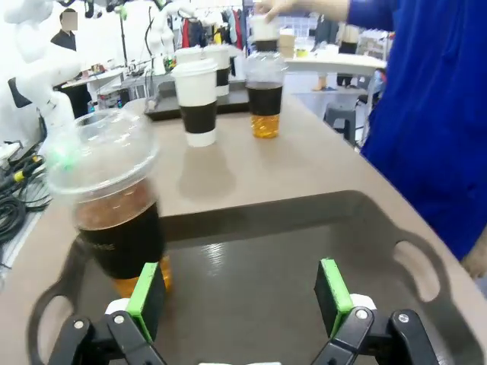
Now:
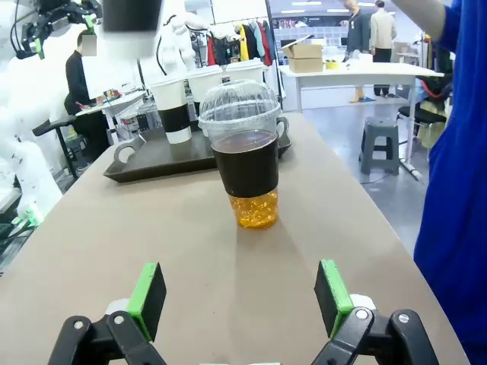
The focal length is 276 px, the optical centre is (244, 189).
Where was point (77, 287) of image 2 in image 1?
[154, 168]
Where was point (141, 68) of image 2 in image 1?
[125, 45]
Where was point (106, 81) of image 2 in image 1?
[93, 56]
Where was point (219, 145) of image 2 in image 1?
[254, 85]
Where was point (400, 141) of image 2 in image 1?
[357, 126]
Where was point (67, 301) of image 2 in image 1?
[149, 175]
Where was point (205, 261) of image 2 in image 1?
[241, 150]
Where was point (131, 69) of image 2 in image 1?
[116, 46]
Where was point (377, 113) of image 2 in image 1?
[338, 100]
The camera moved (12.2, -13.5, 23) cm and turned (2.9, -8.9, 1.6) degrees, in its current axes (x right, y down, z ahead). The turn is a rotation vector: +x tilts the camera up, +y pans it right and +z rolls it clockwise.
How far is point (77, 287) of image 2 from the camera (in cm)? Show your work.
Same point in image 1: (154, 168)
Lens distortion: too large to triangulate
Depth by eye ≈ 29.0 cm
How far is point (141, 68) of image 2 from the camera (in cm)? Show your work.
Same point in image 1: (125, 45)
Lens distortion: too large to triangulate
Depth by eye ≈ 231.1 cm
